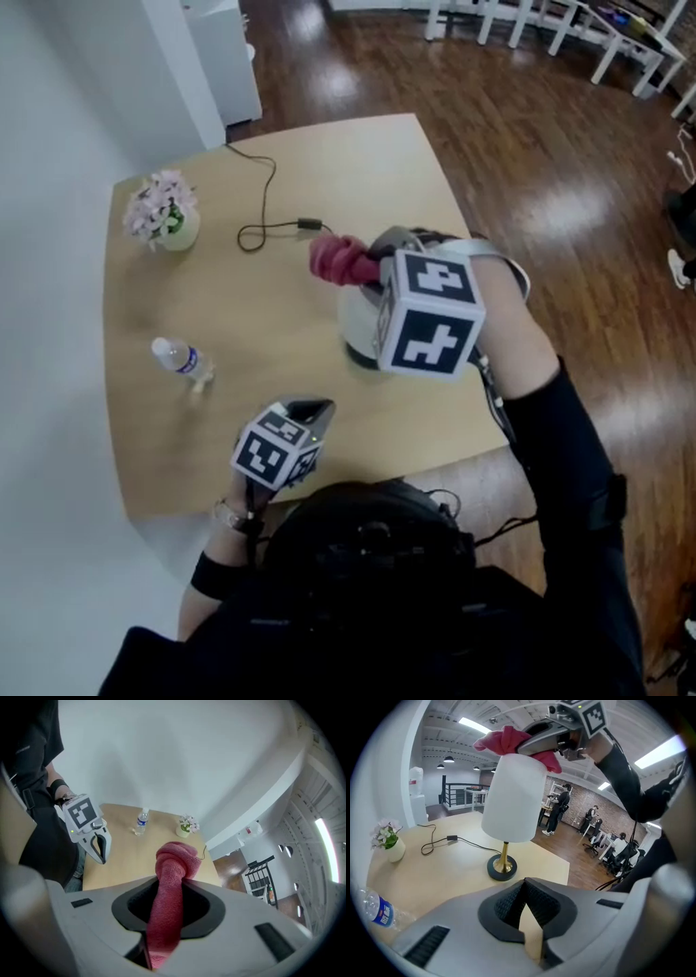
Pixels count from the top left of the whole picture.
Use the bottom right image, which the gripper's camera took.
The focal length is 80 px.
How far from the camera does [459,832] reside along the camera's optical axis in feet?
1.49

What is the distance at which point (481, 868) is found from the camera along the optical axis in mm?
316

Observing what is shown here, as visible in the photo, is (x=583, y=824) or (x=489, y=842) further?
(x=583, y=824)

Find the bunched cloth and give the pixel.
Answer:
(512, 740)

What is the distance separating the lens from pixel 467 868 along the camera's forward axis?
29.1 cm

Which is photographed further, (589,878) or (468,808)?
(468,808)

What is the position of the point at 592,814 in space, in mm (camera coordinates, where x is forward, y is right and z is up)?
(3294, 3497, 1160)

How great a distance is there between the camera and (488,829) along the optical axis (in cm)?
17.2

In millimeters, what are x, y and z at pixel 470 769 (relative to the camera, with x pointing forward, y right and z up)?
(3810, -3477, 4438)

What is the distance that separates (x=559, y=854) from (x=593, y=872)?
1.00 meters

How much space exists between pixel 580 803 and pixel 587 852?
283.1 centimetres

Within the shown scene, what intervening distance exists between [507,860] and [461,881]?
210mm

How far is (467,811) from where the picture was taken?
9.111 ft

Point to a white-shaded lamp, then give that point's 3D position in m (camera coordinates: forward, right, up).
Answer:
[512,797], at (0.145, -0.021, 0.074)

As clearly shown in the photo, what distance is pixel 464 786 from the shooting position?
279.6 cm

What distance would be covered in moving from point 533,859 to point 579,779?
16.287 feet

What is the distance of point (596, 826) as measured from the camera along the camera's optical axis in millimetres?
2298

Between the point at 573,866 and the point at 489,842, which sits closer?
the point at 489,842

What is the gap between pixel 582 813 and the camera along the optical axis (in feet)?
12.36
